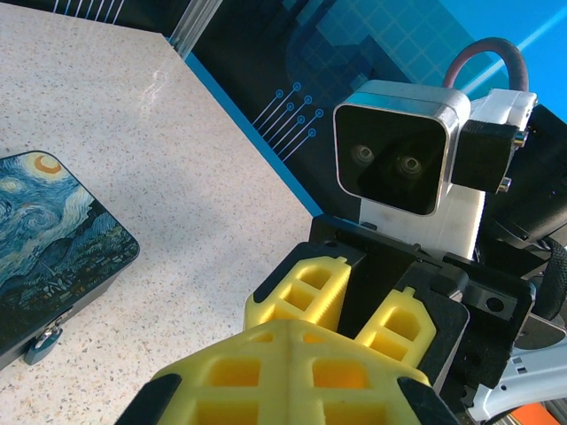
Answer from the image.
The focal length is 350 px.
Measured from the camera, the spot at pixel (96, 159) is 43.1 centimetres away.
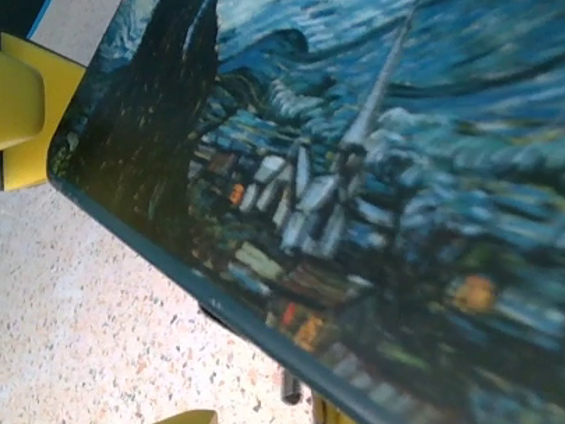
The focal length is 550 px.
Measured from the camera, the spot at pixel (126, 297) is 23.6 centimetres away.
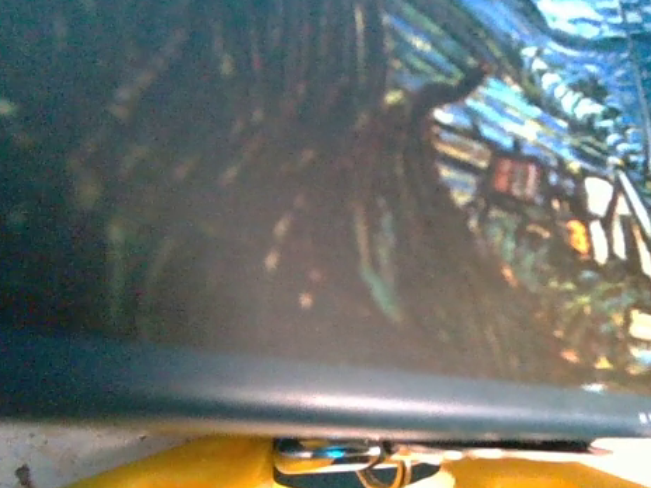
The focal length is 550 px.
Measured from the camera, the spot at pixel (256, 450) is 7.8 centimetres away.
